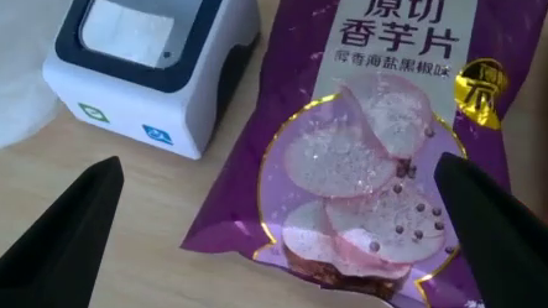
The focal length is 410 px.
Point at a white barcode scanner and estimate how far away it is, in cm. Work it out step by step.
Location: (147, 61)
Edges: (73, 0), (241, 76)
Apparent size = √((241 - 73)² + (76 - 0)²) = 184 px
True size ≈ 10.8 cm
Depth = focal length × true size / apparent size = 410 × 10.8 / 184 = 24.1 cm
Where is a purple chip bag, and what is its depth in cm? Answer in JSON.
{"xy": [395, 67], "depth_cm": 19.6}
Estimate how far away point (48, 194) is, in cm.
26.9
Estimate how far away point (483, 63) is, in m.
0.193
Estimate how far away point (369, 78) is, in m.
0.196
